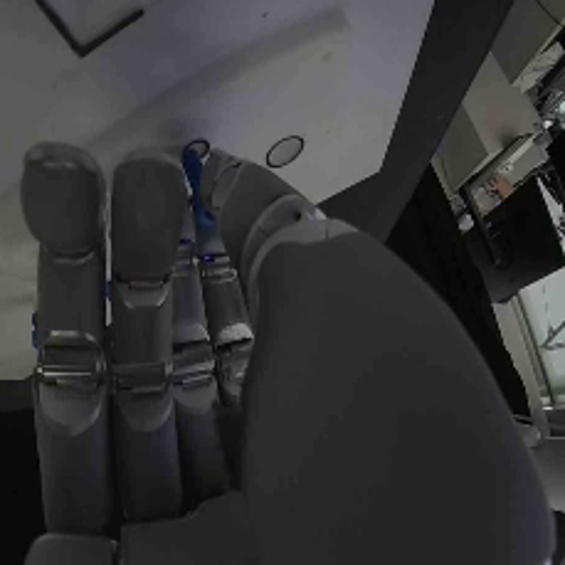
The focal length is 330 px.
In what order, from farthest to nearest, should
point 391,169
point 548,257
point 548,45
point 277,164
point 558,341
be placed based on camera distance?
1. point 558,341
2. point 548,257
3. point 548,45
4. point 391,169
5. point 277,164

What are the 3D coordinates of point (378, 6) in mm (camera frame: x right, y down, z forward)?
(39, -91, 115)

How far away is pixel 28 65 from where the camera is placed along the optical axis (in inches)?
2.79

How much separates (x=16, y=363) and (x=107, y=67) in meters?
0.256

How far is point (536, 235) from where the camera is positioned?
123.3cm

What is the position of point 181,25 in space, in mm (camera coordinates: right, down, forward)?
(-31, -63, 89)

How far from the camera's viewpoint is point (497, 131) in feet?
3.911

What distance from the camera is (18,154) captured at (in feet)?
0.298

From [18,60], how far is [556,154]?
4.343 feet

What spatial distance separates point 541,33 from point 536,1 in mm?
91

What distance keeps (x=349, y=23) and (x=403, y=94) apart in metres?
0.085

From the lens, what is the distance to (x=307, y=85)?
0.134m

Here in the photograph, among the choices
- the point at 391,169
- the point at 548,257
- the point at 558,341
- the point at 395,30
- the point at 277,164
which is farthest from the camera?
the point at 558,341

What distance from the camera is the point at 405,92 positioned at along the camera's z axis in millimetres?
188

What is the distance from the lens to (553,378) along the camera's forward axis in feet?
9.868

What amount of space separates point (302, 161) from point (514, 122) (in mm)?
1529

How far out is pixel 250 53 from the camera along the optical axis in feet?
0.351

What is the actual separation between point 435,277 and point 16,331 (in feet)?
4.698

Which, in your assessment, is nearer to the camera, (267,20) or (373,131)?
(267,20)

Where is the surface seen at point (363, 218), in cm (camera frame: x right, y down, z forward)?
(9.5, -6.0, 37.9)

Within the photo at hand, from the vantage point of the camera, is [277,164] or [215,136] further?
[277,164]

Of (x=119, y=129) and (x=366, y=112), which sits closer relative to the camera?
(x=119, y=129)

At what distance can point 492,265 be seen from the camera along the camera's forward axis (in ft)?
4.793
